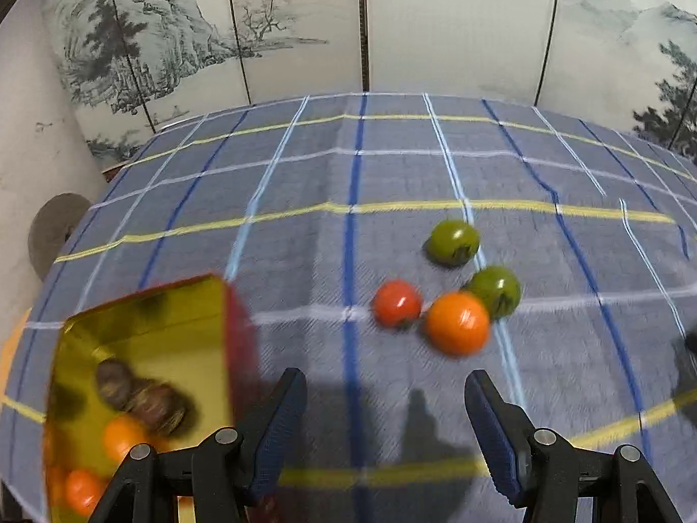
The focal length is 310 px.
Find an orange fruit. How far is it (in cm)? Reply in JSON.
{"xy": [457, 323], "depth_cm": 17.3}
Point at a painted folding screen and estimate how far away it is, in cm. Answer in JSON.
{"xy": [434, 24], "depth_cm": 56.1}
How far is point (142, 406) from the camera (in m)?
0.146
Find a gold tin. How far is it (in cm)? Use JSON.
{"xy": [143, 324], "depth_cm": 19.0}
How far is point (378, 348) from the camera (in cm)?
20.0
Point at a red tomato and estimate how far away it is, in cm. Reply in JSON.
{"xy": [396, 303], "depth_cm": 19.2}
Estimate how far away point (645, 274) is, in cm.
23.6
